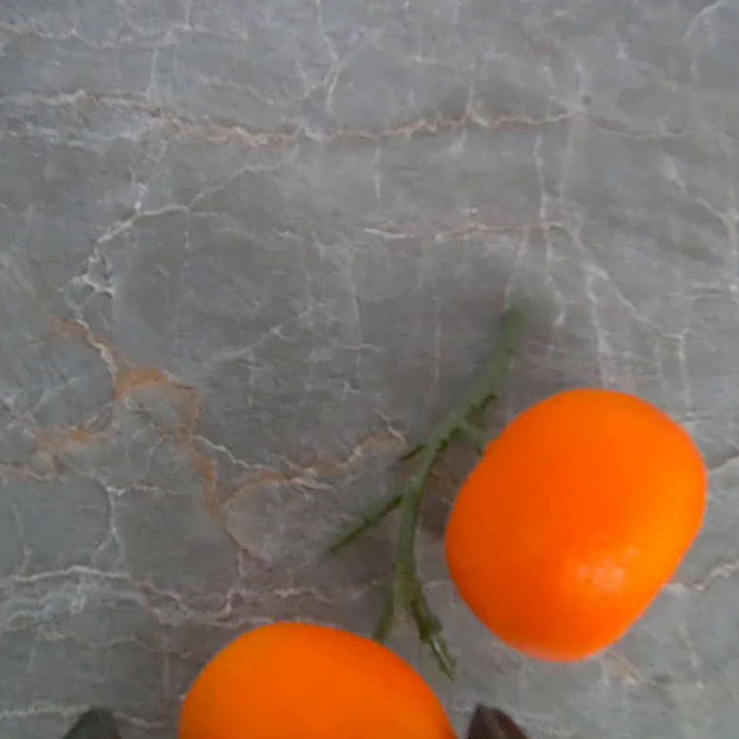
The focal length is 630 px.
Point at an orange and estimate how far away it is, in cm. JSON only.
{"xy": [575, 522], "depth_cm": 9.1}
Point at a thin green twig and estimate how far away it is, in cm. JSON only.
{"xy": [462, 424], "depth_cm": 12.7}
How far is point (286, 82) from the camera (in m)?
0.132
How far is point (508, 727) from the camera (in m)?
0.088
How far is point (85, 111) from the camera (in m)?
0.125
